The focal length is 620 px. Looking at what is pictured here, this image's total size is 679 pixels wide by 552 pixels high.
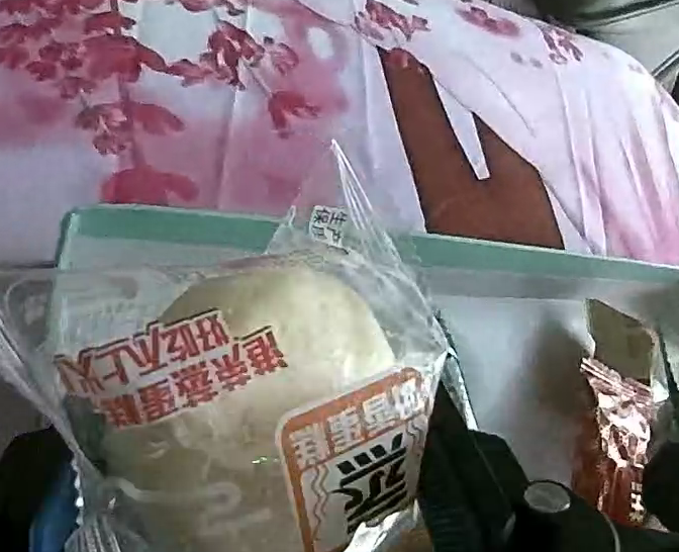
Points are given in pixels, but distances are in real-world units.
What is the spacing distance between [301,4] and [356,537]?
8.60 inches

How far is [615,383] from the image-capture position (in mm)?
192

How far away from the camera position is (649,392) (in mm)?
196

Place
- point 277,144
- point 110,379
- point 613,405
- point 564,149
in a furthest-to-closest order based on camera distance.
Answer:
point 564,149
point 277,144
point 613,405
point 110,379

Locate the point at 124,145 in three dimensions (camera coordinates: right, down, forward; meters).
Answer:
(-0.066, -0.040, 0.181)

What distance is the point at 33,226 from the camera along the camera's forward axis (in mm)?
158

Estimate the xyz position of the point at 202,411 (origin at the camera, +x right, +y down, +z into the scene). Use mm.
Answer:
(-20, 20, 89)

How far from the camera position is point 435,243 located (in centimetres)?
19.0

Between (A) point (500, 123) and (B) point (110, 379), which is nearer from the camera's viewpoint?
(B) point (110, 379)

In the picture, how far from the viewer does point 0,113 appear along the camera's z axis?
0.16 meters

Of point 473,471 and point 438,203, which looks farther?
point 438,203

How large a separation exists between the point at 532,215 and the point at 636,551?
0.671ft

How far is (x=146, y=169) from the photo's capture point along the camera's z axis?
182 millimetres

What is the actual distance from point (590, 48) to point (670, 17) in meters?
0.12

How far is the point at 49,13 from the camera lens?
185 mm

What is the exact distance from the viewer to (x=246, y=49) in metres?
0.22

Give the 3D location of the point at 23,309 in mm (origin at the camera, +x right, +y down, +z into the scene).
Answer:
(-54, 7, 97)

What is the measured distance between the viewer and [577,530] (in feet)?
0.24

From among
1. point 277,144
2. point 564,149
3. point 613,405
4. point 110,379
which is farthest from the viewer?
point 564,149

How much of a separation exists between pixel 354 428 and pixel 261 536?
0.075 feet

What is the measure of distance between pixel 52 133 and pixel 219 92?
0.204 feet

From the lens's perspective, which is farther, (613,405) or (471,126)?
(471,126)

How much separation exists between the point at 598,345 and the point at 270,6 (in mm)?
189
